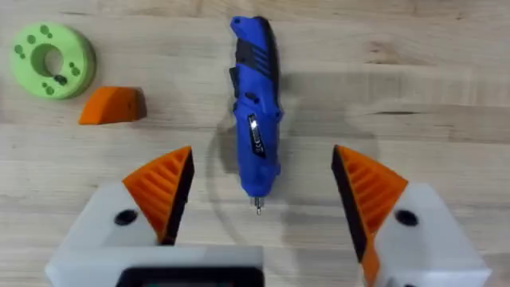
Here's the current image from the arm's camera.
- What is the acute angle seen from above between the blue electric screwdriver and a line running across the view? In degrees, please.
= 85
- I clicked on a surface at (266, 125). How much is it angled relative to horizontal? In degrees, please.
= 28
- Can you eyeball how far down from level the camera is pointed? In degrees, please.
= 83
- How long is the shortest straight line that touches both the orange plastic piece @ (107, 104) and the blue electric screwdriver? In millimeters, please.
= 112
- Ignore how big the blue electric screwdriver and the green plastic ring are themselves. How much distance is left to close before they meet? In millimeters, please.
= 163
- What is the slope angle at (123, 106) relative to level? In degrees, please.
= 88
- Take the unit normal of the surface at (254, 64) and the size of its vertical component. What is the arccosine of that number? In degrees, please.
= 5
